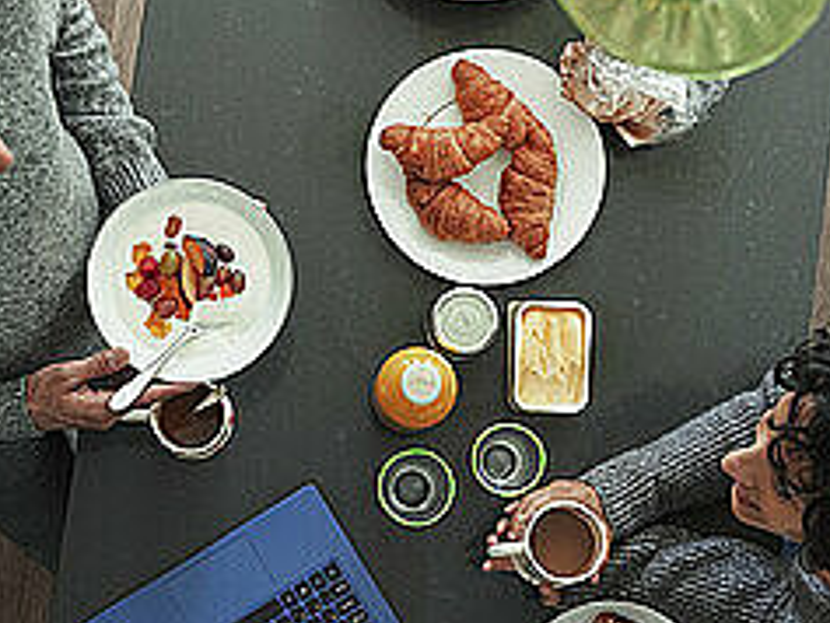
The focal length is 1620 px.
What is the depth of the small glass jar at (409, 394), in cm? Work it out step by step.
Endpoints: (370, 389), (458, 389)
Physical size ~ 8.8 cm
Size in pixels = 458 - 370 = 88 px
Distance = focal length * physical size / size in pixels = 1620 * 8.8 / 88 = 162.0 cm
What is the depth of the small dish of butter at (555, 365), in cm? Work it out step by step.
Endpoints: (550, 300), (550, 416)
Physical size ~ 11.8 cm
Size in pixels = 416 - 300 = 116 px
Distance = focal length * physical size / size in pixels = 1620 * 11.8 / 116 = 164.8 cm
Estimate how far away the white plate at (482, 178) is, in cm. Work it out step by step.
Endpoints: (361, 168), (608, 168)
Physical size ~ 25.6 cm
Size in pixels = 608 - 361 = 247 px
Distance = focal length * physical size / size in pixels = 1620 * 25.6 / 247 = 167.9 cm
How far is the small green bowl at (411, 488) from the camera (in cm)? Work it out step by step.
Endpoints: (415, 446), (416, 530)
Physical size ~ 8.6 cm
Size in pixels = sqrt((416 - 415)**2 + (530 - 446)**2) = 84 px
Distance = focal length * physical size / size in pixels = 1620 * 8.6 / 84 = 165.9 cm
